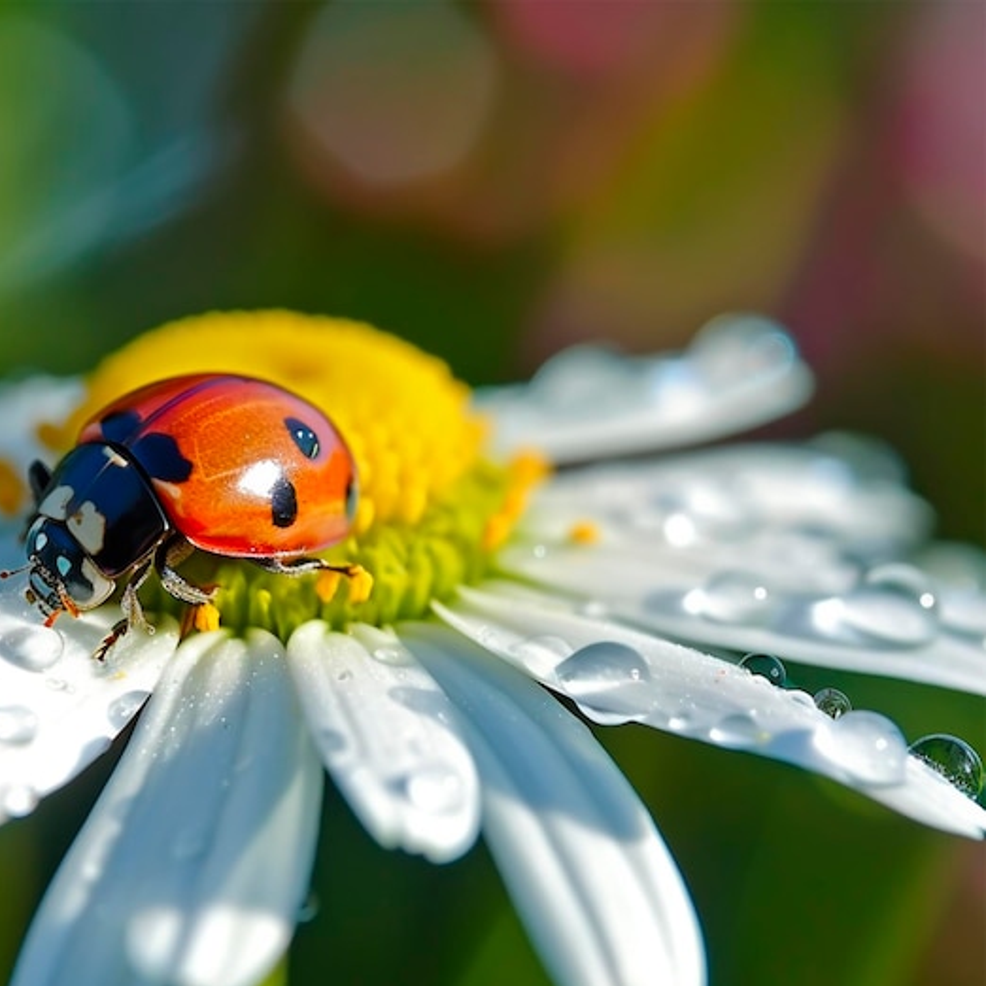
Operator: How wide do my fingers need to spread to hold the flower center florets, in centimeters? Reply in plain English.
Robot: Measured across, the flower center florets comes to 1.1 centimetres.
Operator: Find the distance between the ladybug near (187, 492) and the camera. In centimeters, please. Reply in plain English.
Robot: The range from the camera to the ladybug near (187, 492) is 5.5 centimetres.
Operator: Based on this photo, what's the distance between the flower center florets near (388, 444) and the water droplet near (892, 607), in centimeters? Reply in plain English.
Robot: In the real scene, the flower center florets near (388, 444) and the water droplet near (892, 607) are separated by 1.3 centimetres, point to point.
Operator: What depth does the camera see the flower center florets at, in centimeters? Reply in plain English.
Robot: The camera is separated from the flower center florets by 6.3 centimetres.
